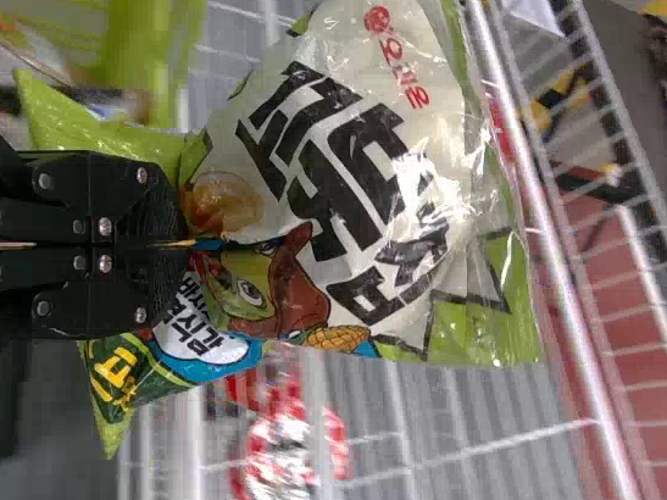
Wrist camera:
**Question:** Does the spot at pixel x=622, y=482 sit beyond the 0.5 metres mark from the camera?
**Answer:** No.

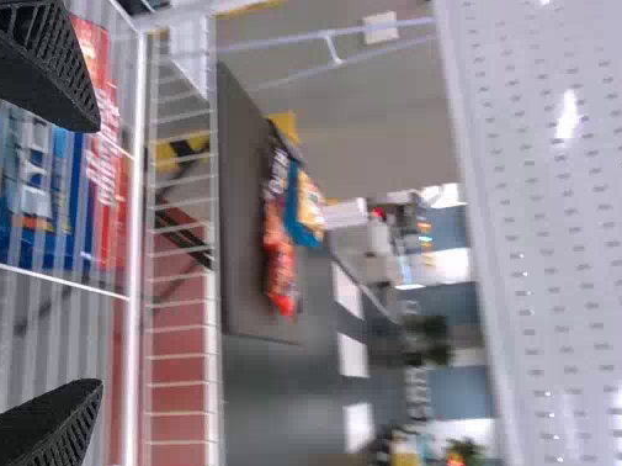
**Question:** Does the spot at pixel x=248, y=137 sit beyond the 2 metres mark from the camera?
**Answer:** No.

